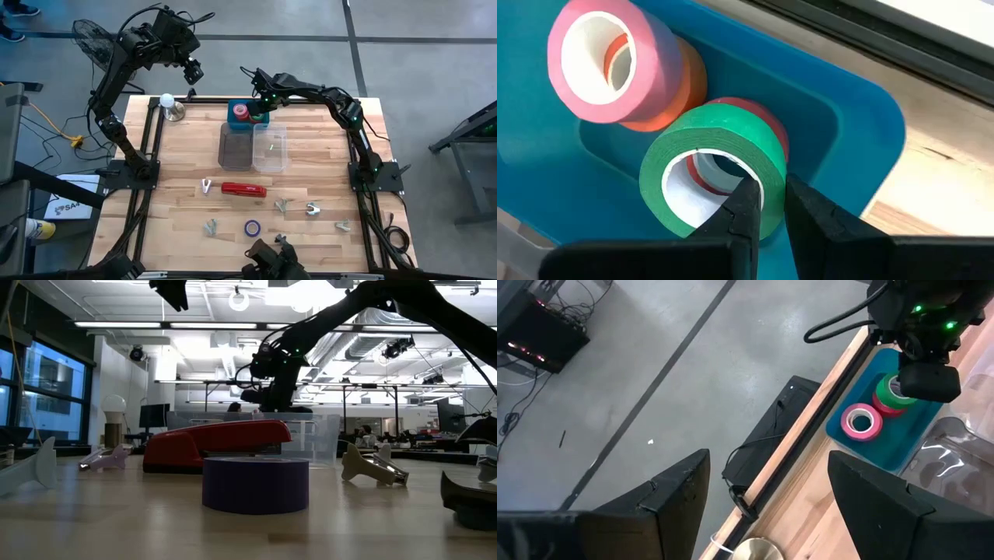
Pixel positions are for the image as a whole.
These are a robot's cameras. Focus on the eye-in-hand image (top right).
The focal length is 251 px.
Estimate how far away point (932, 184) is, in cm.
14.2
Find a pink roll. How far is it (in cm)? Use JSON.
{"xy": [599, 54], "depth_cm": 12.6}
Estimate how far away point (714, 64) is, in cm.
15.7
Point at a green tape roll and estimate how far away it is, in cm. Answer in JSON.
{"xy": [715, 128], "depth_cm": 9.7}
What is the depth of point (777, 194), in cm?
10.0
